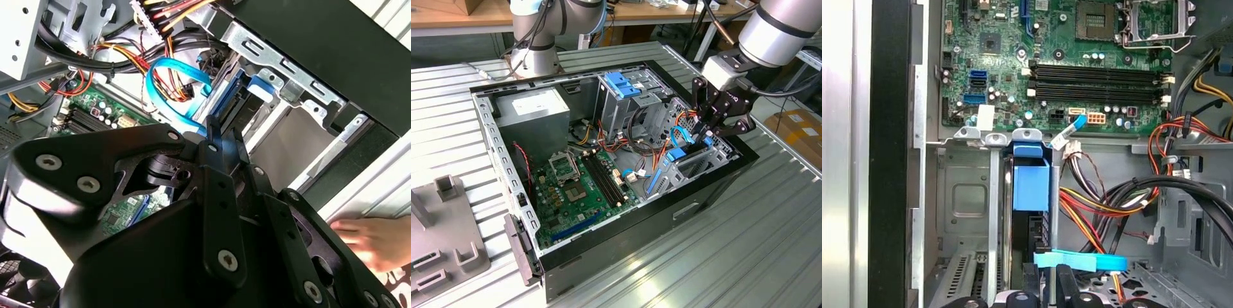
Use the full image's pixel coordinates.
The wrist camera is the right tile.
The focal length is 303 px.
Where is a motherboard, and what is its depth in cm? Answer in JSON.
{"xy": [1011, 49], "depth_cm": 31.2}
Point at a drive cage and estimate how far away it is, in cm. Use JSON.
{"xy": [1031, 188], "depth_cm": 17.7}
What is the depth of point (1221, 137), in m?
0.287
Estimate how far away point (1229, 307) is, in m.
0.236
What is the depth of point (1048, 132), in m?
0.325
